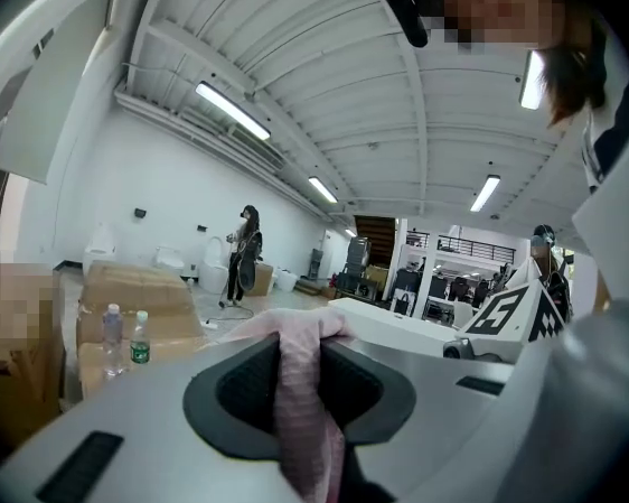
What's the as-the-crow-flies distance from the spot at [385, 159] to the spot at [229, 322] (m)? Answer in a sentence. As the crow flies, the spot at [385, 159] to the spot at [229, 322] is 3.34 m.
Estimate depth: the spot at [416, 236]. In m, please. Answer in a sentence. The spot at [416, 236] has a depth from the camera of 4.92 m.
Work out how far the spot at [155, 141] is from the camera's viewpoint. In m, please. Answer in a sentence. The distance between the camera and the spot at [155, 141] comes out to 1.71 m.
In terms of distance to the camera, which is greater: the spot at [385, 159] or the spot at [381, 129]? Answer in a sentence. Comparing the spot at [385, 159] with the spot at [381, 129], the object at greater depth is the spot at [385, 159].
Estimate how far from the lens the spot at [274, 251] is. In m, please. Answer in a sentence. The spot at [274, 251] has a depth from the camera of 4.42 m.
